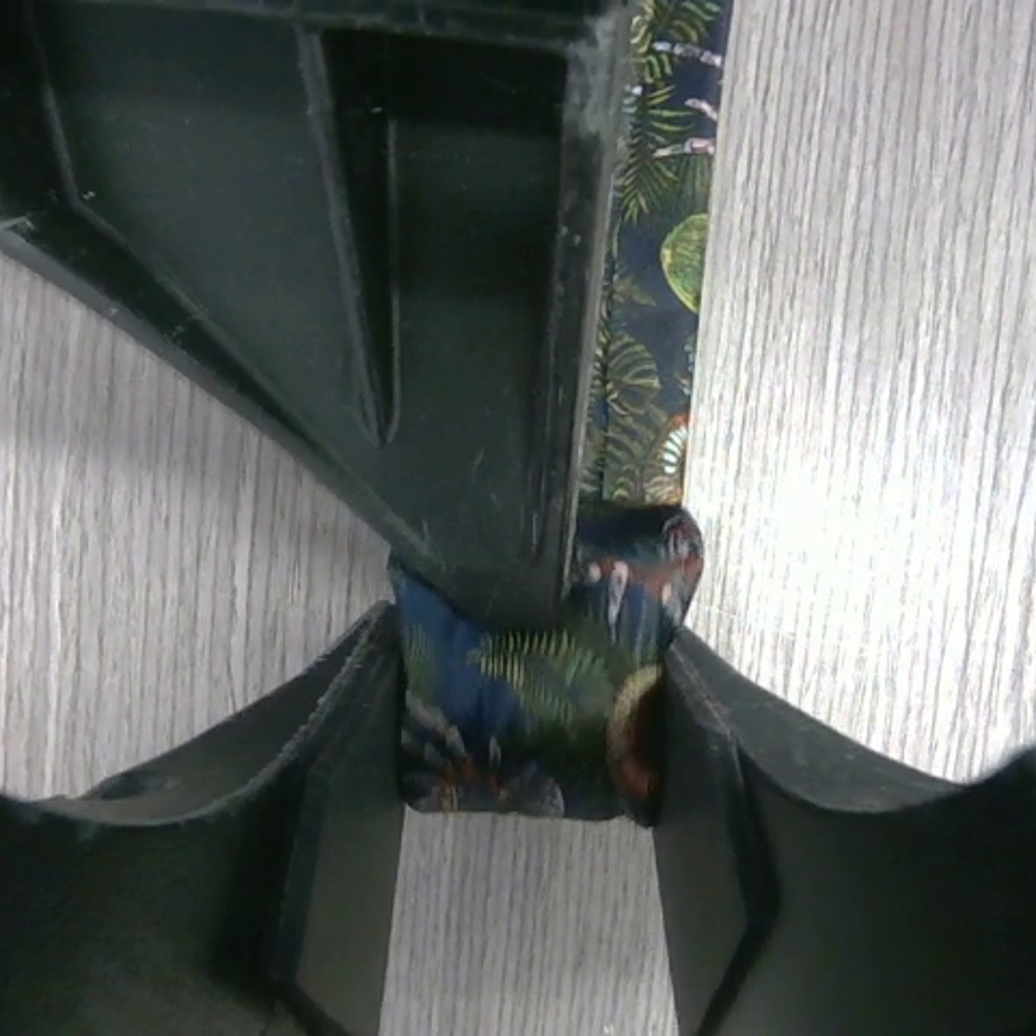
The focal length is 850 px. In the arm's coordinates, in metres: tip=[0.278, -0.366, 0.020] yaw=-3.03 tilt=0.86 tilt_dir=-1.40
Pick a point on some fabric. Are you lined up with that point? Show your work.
Fabric: at (536, 724)
Where the gripper would land if lowered vertically: (526, 626)
Gap right in the image ~ 0.003 m
Gap up in the image ~ -0.008 m
Image right, in the arm's axes = (cos(yaw), sin(yaw)) = (cos(-3.03), sin(-3.03)) = (-0.994, -0.111)
Image up, in the arm's axes = (-sin(yaw), cos(yaw)) = (0.111, -0.994)
Move = gap right * image right + gap up * image up = 0.003 * (-0.994, -0.111) + (-0.008) * (0.111, -0.994) = (-0.004, 0.008) m
New position = tip + move = (0.278, -0.366) + (-0.004, 0.008) = (0.274, -0.358) m
Length of the move = sqrt((-0.004)**2 + 0.008**2) = 0.009 m
Lined up (within 0.02 m)? 0.009 < 0.02, so yes
